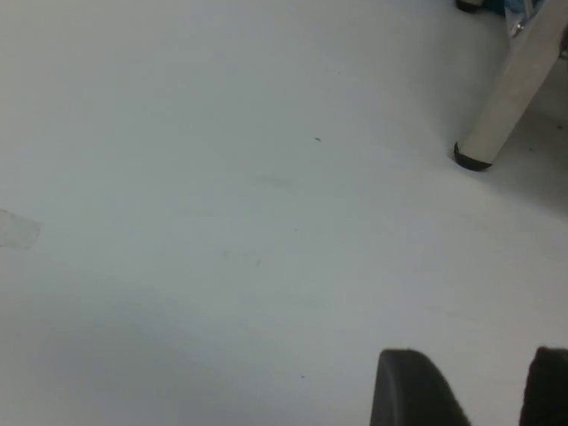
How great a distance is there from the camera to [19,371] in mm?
222

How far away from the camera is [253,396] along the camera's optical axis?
243mm

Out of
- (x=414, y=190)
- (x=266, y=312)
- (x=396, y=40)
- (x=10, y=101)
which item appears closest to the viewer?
(x=266, y=312)

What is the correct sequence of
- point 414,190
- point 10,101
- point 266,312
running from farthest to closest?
point 414,190 → point 10,101 → point 266,312

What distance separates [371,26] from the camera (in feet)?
1.62

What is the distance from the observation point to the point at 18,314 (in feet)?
0.78

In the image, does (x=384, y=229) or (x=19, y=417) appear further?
(x=384, y=229)

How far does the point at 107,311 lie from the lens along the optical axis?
0.25 meters

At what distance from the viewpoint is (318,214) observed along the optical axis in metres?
0.33

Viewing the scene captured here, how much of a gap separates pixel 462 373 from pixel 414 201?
104 millimetres

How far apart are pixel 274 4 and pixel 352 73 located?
0.279ft

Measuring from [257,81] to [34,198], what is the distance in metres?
0.17

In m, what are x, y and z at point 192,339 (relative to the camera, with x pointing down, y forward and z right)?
(0.048, 0.253, -0.034)

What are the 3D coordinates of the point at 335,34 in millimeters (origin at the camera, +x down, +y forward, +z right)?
(-121, 470, 34)

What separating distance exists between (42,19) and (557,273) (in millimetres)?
307

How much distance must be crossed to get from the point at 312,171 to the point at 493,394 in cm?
13.7

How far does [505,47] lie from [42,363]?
0.43 meters

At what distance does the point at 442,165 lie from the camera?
1.279 ft

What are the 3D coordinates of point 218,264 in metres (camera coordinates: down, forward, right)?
(0.022, 0.285, -0.028)

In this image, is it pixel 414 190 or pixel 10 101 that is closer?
pixel 10 101

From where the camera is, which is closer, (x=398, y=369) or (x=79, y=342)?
(x=398, y=369)

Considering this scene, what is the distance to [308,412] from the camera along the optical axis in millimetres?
246

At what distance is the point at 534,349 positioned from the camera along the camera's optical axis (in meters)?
0.30
